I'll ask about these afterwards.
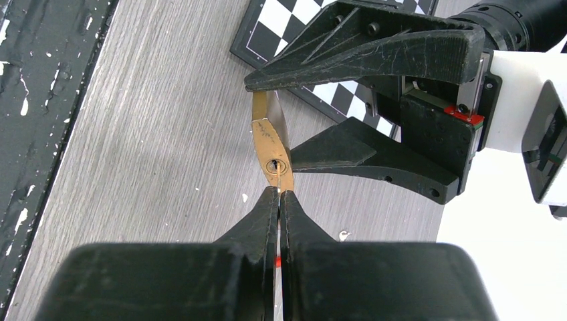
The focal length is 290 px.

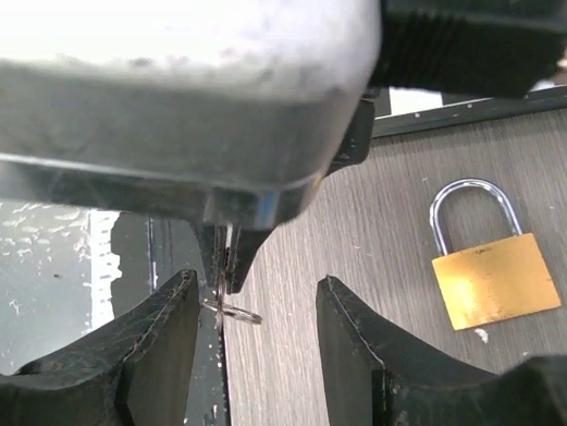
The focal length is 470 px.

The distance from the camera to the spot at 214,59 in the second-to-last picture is 0.326 metres.
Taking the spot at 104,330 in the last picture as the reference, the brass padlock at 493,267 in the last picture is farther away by 0.215 metres.
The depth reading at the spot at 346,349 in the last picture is 0.089 metres.
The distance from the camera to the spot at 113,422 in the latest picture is 0.063 metres.
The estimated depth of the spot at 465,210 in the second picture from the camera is 0.340 metres.
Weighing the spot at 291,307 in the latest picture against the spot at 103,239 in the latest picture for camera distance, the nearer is the spot at 291,307 in the latest picture.
